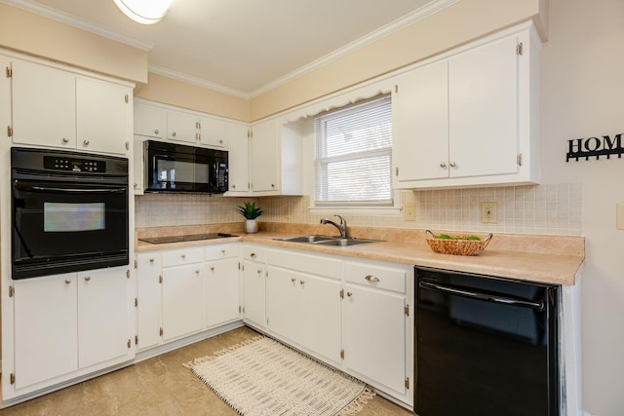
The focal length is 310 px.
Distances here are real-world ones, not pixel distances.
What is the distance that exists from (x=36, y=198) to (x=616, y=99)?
3.34 m

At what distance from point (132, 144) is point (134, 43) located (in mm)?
757

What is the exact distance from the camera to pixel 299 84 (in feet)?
9.57

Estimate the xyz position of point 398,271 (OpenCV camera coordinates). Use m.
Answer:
(0.50, 0.37, 1.79)

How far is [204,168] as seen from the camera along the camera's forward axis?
9.93 feet

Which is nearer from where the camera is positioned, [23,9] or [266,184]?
[23,9]

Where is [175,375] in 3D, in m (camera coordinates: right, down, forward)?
(-0.98, 1.21, 2.25)

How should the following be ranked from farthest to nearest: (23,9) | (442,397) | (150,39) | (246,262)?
(246,262) → (150,39) → (23,9) → (442,397)

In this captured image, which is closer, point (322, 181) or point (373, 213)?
point (373, 213)

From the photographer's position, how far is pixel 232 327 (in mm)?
3049

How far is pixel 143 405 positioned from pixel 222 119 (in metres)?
2.57

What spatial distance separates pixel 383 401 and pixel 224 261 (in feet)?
5.75

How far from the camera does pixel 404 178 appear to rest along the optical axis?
6.94 feet

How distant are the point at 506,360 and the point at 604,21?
181cm

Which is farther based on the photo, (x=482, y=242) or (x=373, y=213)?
(x=373, y=213)

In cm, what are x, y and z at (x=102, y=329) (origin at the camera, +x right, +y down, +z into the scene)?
(-149, 87, 222)

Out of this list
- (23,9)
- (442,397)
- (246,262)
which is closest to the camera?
(442,397)

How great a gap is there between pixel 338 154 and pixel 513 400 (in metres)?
2.26

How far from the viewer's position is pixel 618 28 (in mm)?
1601

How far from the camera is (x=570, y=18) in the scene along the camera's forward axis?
173 centimetres

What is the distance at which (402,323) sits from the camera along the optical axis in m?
1.78

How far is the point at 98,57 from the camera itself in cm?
217

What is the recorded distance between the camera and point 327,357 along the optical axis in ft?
7.32
